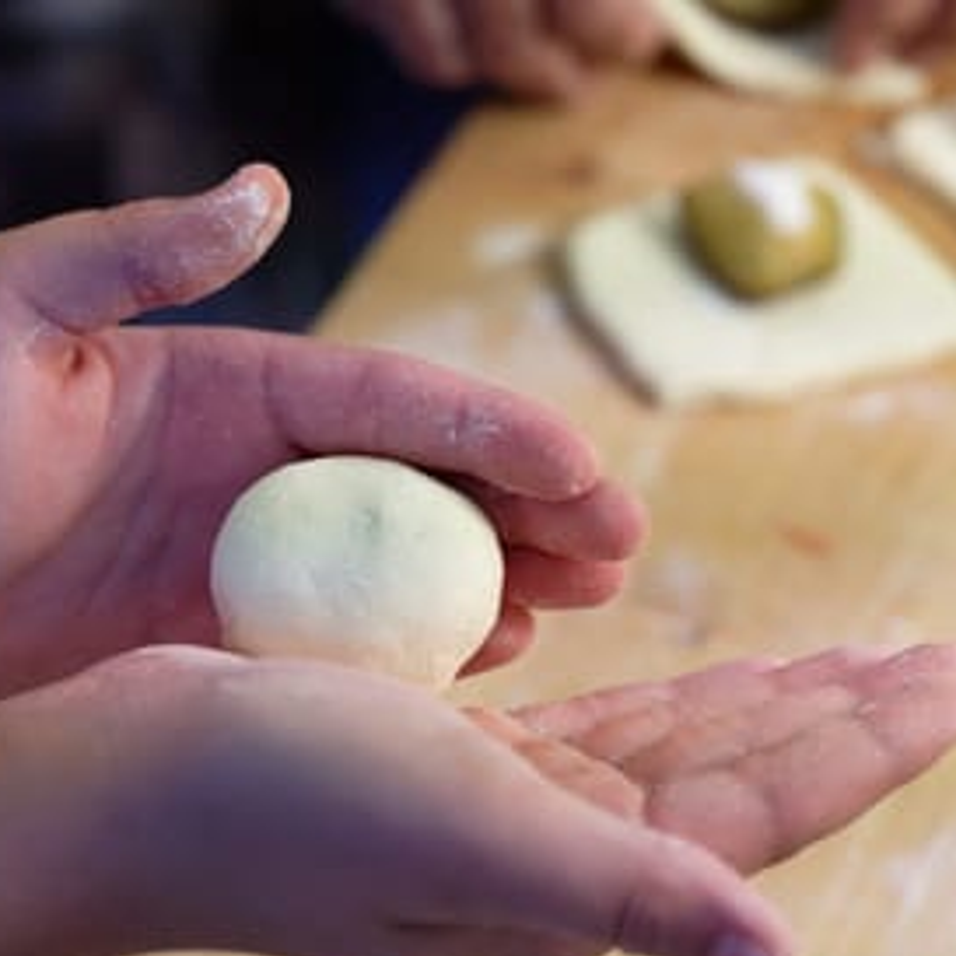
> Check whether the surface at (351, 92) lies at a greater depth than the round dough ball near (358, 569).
Yes
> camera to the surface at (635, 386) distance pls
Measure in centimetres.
~67.4 centimetres
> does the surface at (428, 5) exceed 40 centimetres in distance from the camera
Yes
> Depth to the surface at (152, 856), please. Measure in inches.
~18.0 inches
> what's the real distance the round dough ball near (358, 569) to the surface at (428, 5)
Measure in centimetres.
~23.8 centimetres
